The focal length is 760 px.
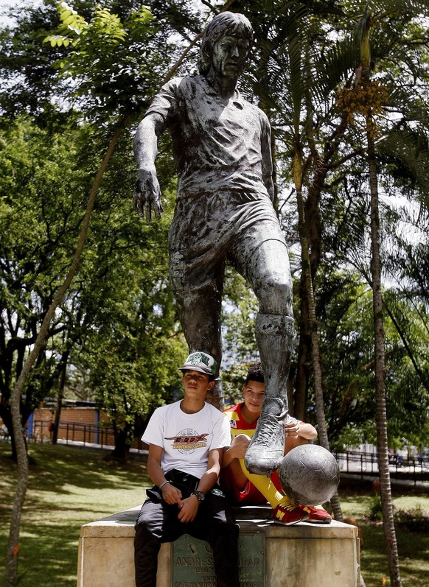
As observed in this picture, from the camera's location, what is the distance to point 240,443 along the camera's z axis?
3.83 meters

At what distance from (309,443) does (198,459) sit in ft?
2.72

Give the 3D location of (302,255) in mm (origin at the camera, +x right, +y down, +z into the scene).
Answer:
(1425, -608, 12250)

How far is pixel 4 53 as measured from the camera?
45.6ft

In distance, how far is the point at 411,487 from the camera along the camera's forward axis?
25859 millimetres

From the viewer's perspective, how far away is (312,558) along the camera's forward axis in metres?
3.65

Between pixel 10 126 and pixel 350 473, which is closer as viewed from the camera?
pixel 10 126

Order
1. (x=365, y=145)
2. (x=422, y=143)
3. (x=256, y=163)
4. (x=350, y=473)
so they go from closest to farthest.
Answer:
(x=256, y=163) → (x=422, y=143) → (x=365, y=145) → (x=350, y=473)

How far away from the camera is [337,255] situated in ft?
50.6

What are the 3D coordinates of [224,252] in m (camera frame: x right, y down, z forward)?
(0.06, -0.24, 4.45)

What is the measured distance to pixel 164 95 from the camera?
4566 mm

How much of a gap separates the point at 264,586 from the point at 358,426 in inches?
709

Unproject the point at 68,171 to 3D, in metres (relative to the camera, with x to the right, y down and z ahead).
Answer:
(-3.89, -3.25, 20.22)

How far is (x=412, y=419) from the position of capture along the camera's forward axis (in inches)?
717

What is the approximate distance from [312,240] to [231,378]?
30.8 ft

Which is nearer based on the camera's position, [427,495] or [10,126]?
[10,126]

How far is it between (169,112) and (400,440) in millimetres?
20498

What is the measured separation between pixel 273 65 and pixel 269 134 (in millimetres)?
6525

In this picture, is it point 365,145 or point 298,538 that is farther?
point 365,145

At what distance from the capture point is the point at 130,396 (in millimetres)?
23328

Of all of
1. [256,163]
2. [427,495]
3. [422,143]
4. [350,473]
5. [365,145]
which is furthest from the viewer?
[350,473]

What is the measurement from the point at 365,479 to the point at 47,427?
23.3 meters

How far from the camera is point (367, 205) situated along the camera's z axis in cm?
1539
